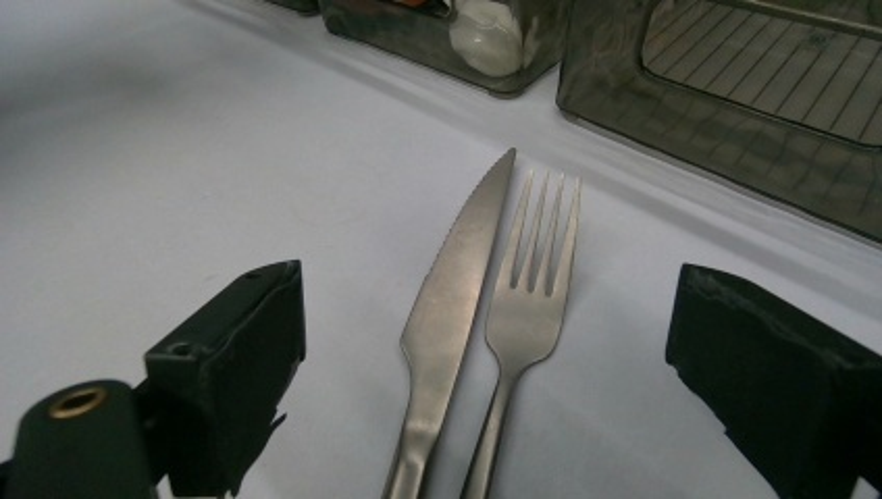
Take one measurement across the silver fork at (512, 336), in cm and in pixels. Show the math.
True span ≈ 2.1 cm
Endpoints: (487, 331), (554, 346)
Span in the image = √((554 - 487)² + (346 - 331)²) = 69 px
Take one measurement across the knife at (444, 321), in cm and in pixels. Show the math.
True span ≈ 2.0 cm
Endpoints: (411, 312), (469, 329)
Span in the image = √((469 - 411)² + (329 - 312)²) = 60 px
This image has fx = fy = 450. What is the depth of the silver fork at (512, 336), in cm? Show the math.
Depth = focal length × true span / span in the image = 450 × 2.1 / 69 = 13.7 cm
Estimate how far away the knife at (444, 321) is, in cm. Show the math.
Depth = focal length × true span / span in the image = 450 × 2.0 / 60 = 15.0 cm
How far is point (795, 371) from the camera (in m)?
0.07
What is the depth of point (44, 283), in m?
0.18
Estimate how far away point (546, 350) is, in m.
0.14
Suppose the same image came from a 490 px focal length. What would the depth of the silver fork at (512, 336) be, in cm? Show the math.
Depth = focal length × true span / span in the image = 490 × 2.1 / 69 = 14.9 cm
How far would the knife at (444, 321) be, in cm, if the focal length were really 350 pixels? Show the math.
Depth = focal length × true span / span in the image = 350 × 2.0 / 60 = 11.7 cm
